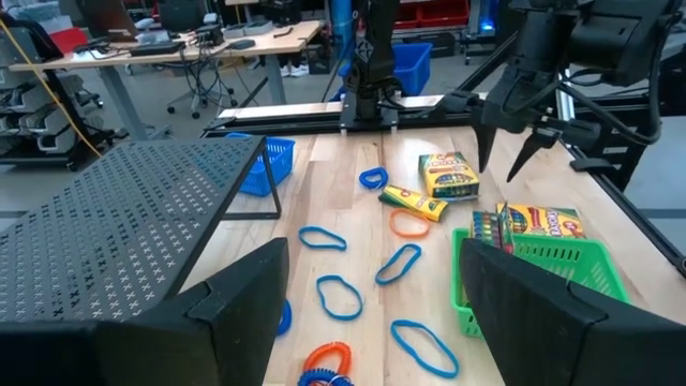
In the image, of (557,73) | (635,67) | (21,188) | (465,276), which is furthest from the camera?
(21,188)

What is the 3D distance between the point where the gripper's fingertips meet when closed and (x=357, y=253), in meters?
0.357

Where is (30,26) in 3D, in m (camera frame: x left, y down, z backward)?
(1.754, -0.944, -1.917)

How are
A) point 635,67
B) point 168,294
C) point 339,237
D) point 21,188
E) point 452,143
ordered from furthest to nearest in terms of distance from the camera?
1. point 21,188
2. point 452,143
3. point 339,237
4. point 635,67
5. point 168,294

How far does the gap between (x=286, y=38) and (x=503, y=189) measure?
171.6cm

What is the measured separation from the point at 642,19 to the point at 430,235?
30.9cm

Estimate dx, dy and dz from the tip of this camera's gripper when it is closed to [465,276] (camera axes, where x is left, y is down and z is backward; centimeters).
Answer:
(-2.5, 0.5, 0.7)

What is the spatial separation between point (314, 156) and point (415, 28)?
383.2 centimetres

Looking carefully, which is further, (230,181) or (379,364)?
(230,181)

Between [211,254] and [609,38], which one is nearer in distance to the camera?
[609,38]

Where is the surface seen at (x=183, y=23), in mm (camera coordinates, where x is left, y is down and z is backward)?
(1315, -1403, -2792)

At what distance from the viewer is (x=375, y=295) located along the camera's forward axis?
405mm

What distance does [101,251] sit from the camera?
301mm

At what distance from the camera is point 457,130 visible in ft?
2.350

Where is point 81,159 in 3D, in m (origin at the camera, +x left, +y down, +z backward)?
(1.934, -0.269, -2.518)

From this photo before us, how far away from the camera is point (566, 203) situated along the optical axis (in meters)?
0.505

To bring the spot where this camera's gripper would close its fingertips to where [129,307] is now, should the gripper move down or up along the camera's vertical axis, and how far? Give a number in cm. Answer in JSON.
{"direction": "down", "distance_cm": 6.1}

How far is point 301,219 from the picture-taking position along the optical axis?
1.751 ft

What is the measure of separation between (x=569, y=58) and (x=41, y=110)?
3.045 metres

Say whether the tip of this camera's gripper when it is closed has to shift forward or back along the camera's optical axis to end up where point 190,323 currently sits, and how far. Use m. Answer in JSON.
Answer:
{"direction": "back", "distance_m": 0.051}

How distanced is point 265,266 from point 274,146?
56.9 centimetres

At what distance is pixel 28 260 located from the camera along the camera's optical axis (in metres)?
0.302

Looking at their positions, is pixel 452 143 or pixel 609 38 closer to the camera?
pixel 609 38

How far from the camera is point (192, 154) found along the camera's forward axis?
1.401 ft

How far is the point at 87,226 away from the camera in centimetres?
33.2

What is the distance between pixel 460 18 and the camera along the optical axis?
3857 millimetres

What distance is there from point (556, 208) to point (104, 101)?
161.73 inches
